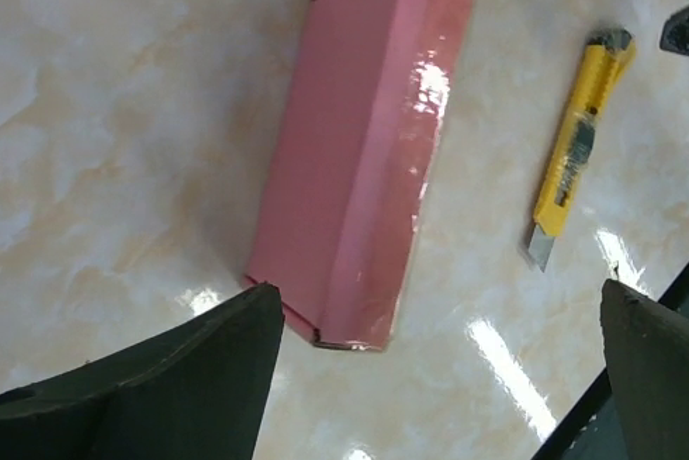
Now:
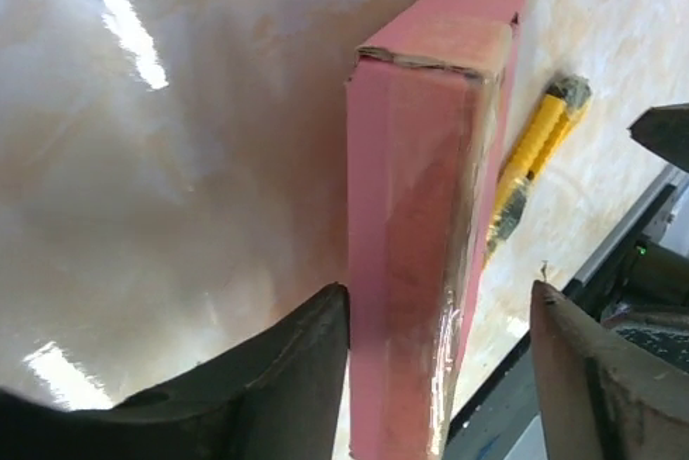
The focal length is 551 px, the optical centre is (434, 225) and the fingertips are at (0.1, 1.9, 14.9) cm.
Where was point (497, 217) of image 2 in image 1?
[567, 146]
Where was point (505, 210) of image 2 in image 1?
[573, 139]
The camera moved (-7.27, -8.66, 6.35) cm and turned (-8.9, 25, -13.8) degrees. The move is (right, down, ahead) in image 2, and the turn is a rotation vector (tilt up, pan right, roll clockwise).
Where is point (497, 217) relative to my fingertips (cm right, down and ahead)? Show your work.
Same point in image 1: (567, 146)
Lens distortion: small
Without the rotation = (567, 146) rotated by (8.9, -25, 13.8) degrees = (351, 63)
Disparity in y = 63 - 217 = -154 px
Pixels from centre = 63 - 225 = -162 px
Depth = (focal length * move down - pixels from centre * move ahead) / disparity = (551 * (-8.66) - (-162) * 6.35) / (-154) = (-4771.66 - (-1028.7)) / (-154) = -3742.96 / (-154) = 24.3 cm
Right of the camera = (x - centre x) * depth / focal length = (497 - 434) * 24.3 / 551 = 2.8 cm
Down from the camera = (y - centre y) * depth / focal length = (217 - 225) * 24.3 / 551 = -0.4 cm
From the fingertips = (right, down, depth) - fingertips = (2.8, -0.4, 24.3) - (0.1, 1.9, 14.9) = (2.7, -2.3, 9.4) cm
Would closing now pinch that exact spot? no
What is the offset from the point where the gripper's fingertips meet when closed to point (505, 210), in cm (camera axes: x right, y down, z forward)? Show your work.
Same point in image 1: (573, 139)
Lens distortion: small
Without the rotation = (573, 139) rotated by (8.9, -25, 13.8) degrees = (358, 58)
Disparity in y = 58 - 210 = -152 px
Pixels from centre = 58 - 225 = -167 px
Depth = (focal length * move down - pixels from centre * move ahead) / disparity = (551 * (-8.66) - (-167) * 6.35) / (-152) = (-4771.66 - (-1060.45)) / (-152) = -3711.21 / (-152) = 24.4 cm
Right of the camera = (x - centre x) * depth / focal length = (505 - 434) * 24.4 / 551 = 3.1 cm
Down from the camera = (y - centre y) * depth / focal length = (210 - 225) * 24.4 / 551 = -0.7 cm
From the fingertips = (right, down, depth) - fingertips = (3.1, -0.7, 24.4) - (0.1, 1.9, 14.9) = (3.0, -2.6, 9.5) cm
Would closing now pinch that exact spot? no
